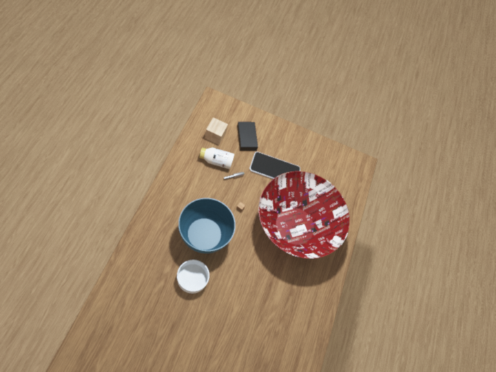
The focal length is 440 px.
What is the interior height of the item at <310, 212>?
4 inches
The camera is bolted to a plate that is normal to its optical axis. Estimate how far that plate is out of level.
29°
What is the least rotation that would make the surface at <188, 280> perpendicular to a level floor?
90°
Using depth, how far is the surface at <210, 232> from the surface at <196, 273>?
5 inches
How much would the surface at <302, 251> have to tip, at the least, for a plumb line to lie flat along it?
39°
